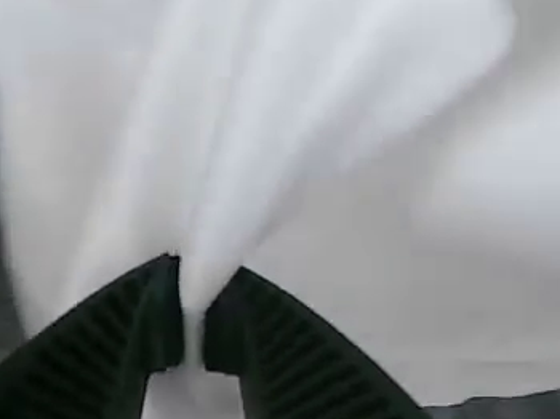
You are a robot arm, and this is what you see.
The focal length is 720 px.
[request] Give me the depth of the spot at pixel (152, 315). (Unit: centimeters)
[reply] about 11.7 centimeters
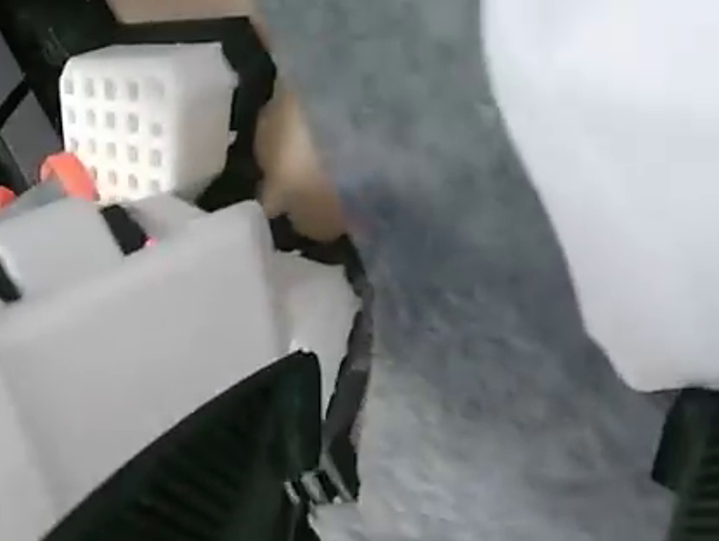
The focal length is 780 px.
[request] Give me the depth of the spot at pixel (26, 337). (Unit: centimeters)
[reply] about 12.6 centimeters
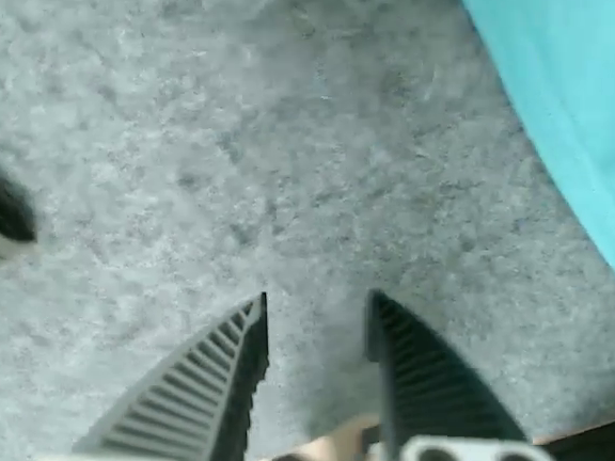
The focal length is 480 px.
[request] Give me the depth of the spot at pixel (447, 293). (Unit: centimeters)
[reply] about 21.6 centimeters
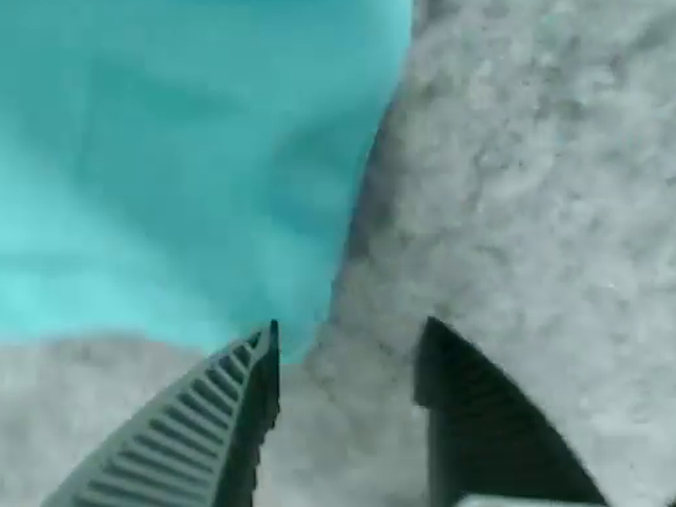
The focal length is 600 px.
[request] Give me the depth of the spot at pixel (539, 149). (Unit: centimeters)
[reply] about 12.9 centimeters
